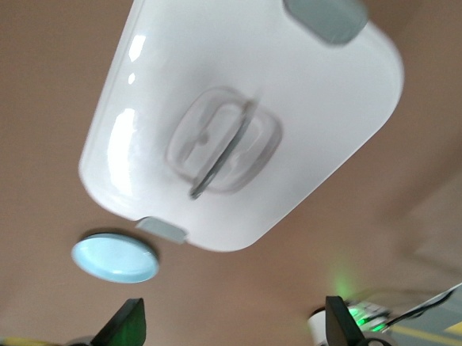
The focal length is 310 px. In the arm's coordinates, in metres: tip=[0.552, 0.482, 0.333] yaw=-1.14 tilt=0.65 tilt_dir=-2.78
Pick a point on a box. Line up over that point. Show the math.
Box: pixel (238, 119)
Spot straight below the gripper: (251, 121)
Gap right in the image ≈ -0.013 m
Gap up in the image ≈ 0.001 m
Image right, in the arm's axes = (cos(yaw), sin(yaw)) = (cos(-1.14), sin(-1.14)) = (0.418, -0.909)
Image up, in the arm's axes = (-sin(yaw), cos(yaw)) = (0.909, 0.418)
Move = gap right · image right + gap up · image up = -0.013 · (0.418, -0.909) + 0.001 · (0.909, 0.418) = (-0.005, 0.012) m
New position = tip + move = (0.552, 0.482) + (-0.005, 0.012) = (0.547, 0.494) m
Length of the move = √((-0.005)² + 0.012²) = 0.013 m
Lined up before the move (within 0.02 m)? 0.013 < 0.02, so yes
